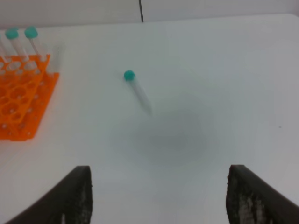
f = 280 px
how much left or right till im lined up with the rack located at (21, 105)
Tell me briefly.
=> 0.204 metres left to line up with the rack located at (21, 105).
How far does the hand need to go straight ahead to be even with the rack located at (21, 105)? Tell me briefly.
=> Approximately 0.347 metres.
